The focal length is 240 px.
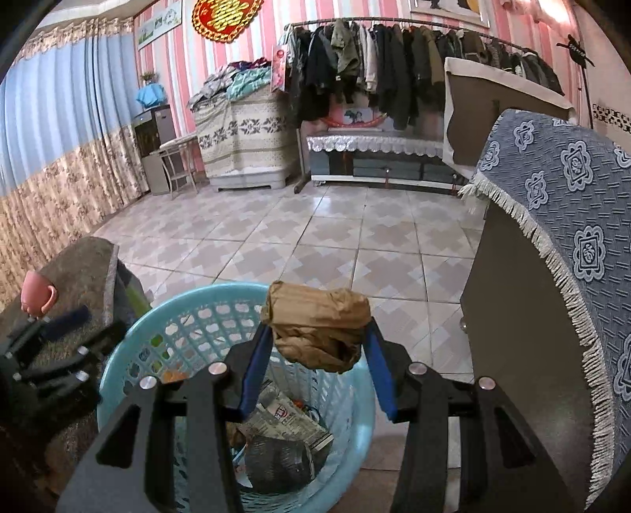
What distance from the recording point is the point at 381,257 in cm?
108.3

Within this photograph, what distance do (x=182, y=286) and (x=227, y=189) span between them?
1.275m

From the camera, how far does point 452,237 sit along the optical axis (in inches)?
46.17

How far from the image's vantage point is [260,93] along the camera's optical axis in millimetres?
1416

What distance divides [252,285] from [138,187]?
10.026ft

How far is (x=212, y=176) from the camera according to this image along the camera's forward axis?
6.309ft

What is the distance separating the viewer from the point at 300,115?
1.432 metres

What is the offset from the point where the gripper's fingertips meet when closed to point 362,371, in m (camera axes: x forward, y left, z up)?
(0.033, -0.033, -0.046)

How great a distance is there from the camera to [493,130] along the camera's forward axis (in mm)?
399

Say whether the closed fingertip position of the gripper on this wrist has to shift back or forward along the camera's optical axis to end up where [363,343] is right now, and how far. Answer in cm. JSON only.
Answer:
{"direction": "back", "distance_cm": 2.6}

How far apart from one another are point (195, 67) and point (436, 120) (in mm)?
2382

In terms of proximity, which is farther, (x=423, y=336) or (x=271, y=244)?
(x=271, y=244)

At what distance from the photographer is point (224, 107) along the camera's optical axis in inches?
59.24

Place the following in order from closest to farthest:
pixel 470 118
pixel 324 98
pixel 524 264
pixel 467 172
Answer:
pixel 524 264, pixel 470 118, pixel 467 172, pixel 324 98

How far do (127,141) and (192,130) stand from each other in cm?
85.9

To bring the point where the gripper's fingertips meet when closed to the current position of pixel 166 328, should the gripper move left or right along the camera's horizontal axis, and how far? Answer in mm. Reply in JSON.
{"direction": "left", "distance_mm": 173}

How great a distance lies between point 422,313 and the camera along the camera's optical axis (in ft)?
2.636

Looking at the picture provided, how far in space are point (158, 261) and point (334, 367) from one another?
145.4 centimetres

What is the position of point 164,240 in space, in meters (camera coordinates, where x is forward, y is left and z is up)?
(1.411, 1.029, 0.122)

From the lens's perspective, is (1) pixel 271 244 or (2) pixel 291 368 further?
(1) pixel 271 244

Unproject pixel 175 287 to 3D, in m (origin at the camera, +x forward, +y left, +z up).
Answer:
(1.020, 0.676, -0.137)

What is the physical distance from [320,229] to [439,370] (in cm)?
93.7

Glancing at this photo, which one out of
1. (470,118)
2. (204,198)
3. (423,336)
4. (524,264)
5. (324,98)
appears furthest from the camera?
(204,198)

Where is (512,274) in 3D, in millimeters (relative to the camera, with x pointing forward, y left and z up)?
(400, -424, -33)

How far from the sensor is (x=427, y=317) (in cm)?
78.5

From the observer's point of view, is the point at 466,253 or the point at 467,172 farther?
the point at 467,172

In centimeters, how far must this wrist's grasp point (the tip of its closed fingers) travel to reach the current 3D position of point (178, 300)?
18.7
